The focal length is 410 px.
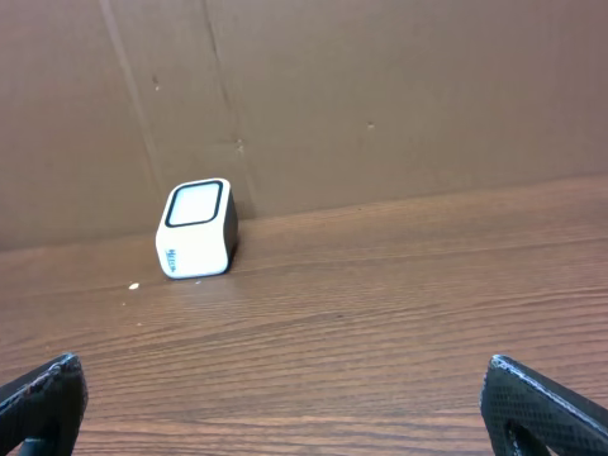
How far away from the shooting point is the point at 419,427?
0.29 meters

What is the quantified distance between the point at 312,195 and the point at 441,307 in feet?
1.00

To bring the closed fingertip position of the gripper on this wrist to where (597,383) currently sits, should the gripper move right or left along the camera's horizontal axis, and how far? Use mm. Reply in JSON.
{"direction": "right", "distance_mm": 210}

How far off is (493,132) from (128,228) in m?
0.59

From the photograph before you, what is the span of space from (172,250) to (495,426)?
1.527 ft

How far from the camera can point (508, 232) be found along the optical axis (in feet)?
1.63

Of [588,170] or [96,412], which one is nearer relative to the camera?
[96,412]

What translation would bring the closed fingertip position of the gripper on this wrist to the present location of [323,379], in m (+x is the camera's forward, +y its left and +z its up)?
(0.244, -0.021, -0.090)

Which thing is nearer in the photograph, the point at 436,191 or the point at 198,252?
the point at 198,252

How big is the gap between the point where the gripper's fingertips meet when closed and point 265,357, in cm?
29.1

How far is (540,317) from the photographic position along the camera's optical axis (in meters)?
0.36

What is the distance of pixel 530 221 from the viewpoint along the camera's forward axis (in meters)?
0.51

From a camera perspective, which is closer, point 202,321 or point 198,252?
point 202,321

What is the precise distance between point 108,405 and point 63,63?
0.50 m

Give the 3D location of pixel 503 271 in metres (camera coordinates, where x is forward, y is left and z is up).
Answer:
(0.430, -0.203, -0.045)

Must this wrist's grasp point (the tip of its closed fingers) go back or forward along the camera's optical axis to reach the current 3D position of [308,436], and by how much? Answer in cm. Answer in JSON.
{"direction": "forward", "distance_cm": 19.8}

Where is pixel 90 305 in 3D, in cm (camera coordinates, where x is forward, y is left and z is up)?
(50.4, 27.0, -9.9)

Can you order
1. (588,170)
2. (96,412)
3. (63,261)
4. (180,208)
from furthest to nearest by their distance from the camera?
1. (63,261)
2. (588,170)
3. (180,208)
4. (96,412)

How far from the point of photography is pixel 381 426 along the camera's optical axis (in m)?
0.29

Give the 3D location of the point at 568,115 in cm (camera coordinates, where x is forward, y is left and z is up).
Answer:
(56.8, -35.4, 15.1)

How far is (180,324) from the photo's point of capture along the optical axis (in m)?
0.44

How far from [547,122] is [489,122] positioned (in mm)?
76

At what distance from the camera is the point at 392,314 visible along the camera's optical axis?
1.305ft

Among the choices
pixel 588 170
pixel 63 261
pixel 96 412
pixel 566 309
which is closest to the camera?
pixel 96 412

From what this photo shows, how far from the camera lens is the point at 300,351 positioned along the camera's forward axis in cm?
37.2

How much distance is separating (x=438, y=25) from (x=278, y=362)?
0.46 m

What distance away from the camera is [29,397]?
0.07m
